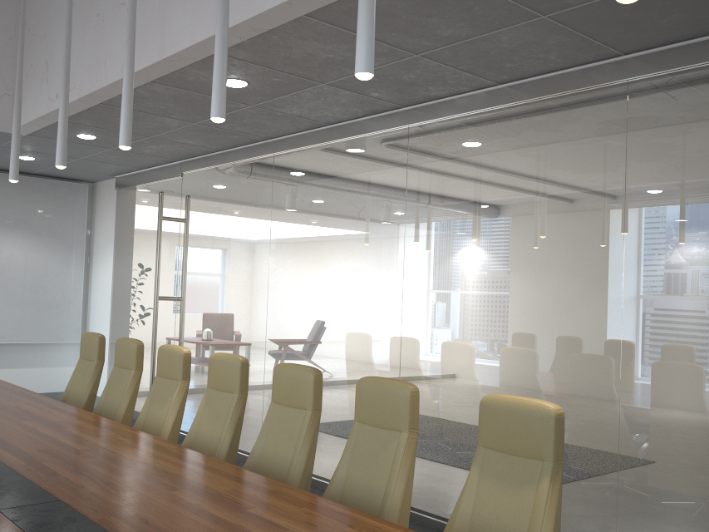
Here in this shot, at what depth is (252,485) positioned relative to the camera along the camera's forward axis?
3586 mm

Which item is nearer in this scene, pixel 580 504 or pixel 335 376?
pixel 580 504

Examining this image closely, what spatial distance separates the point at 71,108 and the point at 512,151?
405 centimetres

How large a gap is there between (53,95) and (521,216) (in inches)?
177

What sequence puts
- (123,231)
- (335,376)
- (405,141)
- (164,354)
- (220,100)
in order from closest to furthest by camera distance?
1. (220,100)
2. (164,354)
3. (405,141)
4. (335,376)
5. (123,231)

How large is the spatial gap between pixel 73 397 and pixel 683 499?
205 inches

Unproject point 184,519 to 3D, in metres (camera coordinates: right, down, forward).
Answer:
(-0.70, 1.04, 3.01)

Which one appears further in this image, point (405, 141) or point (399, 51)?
point (405, 141)

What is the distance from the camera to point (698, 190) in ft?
14.9

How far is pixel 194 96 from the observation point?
6264mm

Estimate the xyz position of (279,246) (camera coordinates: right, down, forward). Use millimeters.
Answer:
(-788, -205, 7734)

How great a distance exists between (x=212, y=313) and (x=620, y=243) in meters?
5.13

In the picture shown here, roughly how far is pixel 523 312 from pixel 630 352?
86cm

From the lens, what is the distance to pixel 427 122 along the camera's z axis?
20.6ft

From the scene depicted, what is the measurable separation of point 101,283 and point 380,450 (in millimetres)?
8317

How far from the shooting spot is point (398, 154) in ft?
21.3

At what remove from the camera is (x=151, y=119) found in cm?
716

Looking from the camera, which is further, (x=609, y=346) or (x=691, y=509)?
(x=609, y=346)

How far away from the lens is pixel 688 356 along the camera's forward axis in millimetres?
4541

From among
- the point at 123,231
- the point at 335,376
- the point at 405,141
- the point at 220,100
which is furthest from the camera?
the point at 123,231

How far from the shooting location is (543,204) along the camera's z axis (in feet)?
17.6

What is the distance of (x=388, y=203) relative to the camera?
21.5 feet

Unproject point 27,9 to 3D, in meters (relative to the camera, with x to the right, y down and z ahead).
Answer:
(-3.44, -2.69, 7.65)
